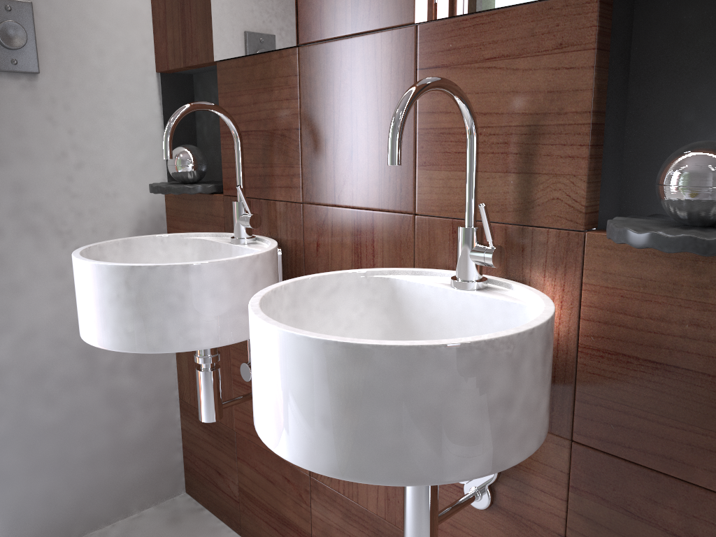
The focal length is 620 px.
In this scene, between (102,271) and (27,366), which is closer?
(102,271)

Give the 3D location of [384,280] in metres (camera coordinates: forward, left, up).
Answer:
(1.05, -0.04, -0.02)

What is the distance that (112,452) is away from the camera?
69.7 inches

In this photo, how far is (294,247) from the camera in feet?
4.47

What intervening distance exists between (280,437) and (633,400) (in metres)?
0.49

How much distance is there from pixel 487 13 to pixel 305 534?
3.98 feet

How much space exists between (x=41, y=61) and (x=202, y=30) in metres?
0.40

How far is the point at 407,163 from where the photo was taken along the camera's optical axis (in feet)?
3.57

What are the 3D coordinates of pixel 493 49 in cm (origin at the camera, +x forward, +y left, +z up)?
(93, -20, 33)

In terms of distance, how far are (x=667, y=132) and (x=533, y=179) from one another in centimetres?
19

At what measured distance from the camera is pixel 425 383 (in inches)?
26.4

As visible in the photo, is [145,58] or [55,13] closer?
[55,13]

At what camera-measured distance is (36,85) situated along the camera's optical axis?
1.50 meters

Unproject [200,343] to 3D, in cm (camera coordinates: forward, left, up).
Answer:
(116, 29, -14)

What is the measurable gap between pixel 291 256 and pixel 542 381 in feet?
2.42

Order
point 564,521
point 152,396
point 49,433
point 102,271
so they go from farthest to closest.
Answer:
point 152,396, point 49,433, point 102,271, point 564,521

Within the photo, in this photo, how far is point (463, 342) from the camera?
67cm

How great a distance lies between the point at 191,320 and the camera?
114 cm

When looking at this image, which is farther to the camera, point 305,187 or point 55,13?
point 55,13

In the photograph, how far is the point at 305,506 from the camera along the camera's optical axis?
148cm

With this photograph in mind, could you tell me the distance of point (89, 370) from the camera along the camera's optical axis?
66.6 inches

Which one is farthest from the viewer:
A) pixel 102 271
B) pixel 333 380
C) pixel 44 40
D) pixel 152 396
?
pixel 152 396

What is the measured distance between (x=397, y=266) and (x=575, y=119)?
1.37ft
